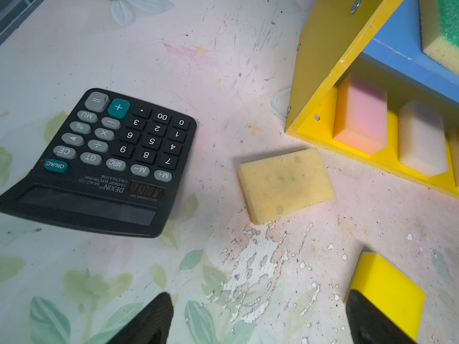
Q1. Does the calculator near <108, 155> fall short of being as close to the camera as the pink sponge near <361, 116>?
A1. No.

Q2. If a ripple spread out evenly in all directions from the camera, which object would it pass second, the pink sponge near <361, 116> or the calculator near <108, 155>?
A2. The pink sponge.

Q3. Is the calculator near <108, 155> closer to the left or right edge of the photo?
A3. Left.

Q4. Which edge of the photo, left or right, is the calculator near <108, 155> nearer to?
A4. Left.

